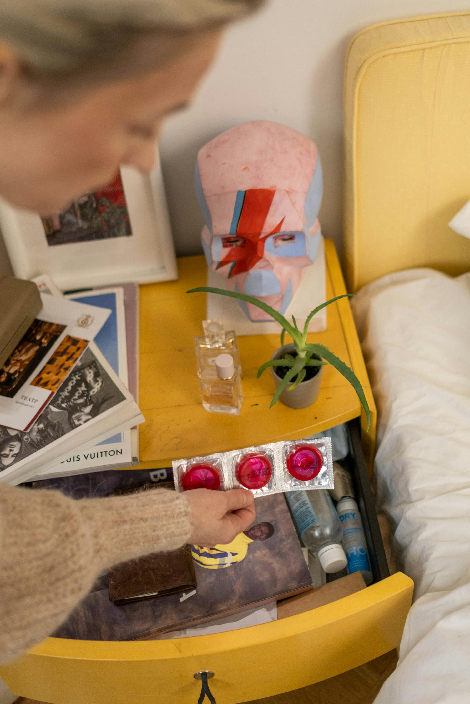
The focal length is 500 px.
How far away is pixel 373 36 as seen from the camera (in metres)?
0.77

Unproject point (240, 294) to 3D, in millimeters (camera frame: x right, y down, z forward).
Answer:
(7, -85, 747)

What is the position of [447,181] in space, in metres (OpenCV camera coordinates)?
(0.39, -0.31, 0.92)

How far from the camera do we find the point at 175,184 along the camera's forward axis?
1.02 m

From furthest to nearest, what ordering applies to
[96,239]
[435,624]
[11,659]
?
[96,239] → [435,624] → [11,659]

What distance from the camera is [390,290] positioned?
3.28ft

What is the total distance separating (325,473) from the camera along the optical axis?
0.79 m

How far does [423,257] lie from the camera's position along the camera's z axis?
3.41 ft

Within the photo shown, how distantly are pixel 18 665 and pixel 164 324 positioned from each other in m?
0.59

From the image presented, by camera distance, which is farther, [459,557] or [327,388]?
[327,388]

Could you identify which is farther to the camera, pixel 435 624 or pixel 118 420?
pixel 118 420

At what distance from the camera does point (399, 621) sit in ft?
2.46

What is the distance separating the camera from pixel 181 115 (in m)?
0.89

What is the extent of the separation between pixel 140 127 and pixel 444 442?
726mm

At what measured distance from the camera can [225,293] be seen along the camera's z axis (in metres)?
0.73

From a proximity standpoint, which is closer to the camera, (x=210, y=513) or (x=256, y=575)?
(x=210, y=513)

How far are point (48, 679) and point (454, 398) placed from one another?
756mm

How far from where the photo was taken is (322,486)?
780mm

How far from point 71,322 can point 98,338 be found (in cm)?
6

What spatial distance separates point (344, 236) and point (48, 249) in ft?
2.00

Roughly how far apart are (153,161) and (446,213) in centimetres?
82

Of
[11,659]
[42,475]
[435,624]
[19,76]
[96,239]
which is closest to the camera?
[19,76]

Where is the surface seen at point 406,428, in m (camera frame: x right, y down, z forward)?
(0.29, 0.13, 0.85)
